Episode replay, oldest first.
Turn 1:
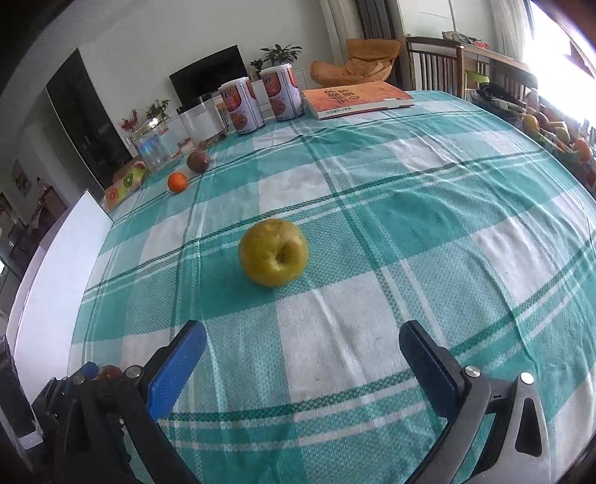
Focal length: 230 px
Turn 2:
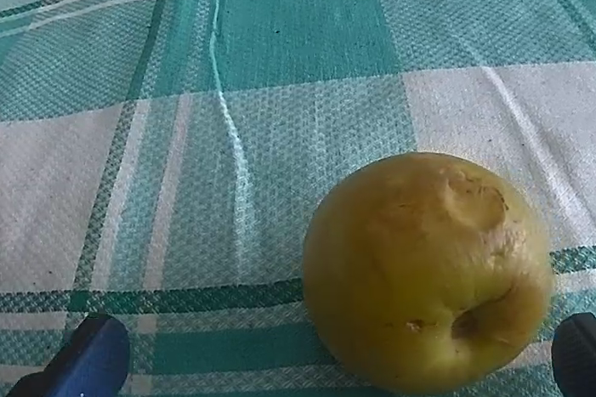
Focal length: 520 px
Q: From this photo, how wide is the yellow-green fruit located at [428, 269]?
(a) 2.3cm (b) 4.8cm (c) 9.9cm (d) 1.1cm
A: (b) 4.8cm
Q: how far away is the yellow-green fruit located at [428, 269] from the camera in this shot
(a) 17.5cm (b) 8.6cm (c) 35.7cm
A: (b) 8.6cm
